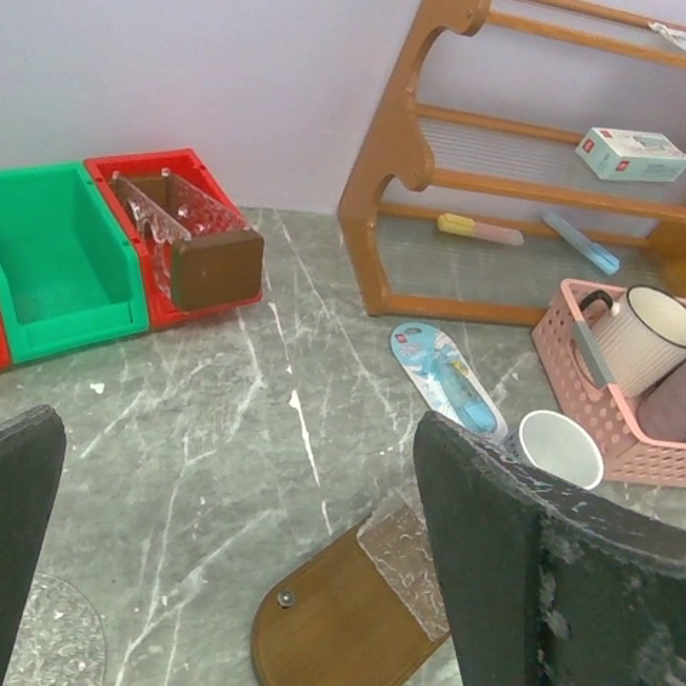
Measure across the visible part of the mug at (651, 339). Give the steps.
Real size ≈ 9.1 cm
Endpoints: (626, 292), (668, 371)
Size in the image = √((668 - 626)² + (371 - 292)²) = 89 px
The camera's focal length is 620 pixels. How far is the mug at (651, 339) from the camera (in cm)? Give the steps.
Depth = focal length × real size / size in the image = 620 × 9.1 / 89 = 63.4 cm
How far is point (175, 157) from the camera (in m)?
0.64
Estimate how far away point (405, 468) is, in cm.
55.4
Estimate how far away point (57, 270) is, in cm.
60.3
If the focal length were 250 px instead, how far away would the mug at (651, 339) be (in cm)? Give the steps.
Depth = focal length × real size / size in the image = 250 × 9.1 / 89 = 25.6 cm
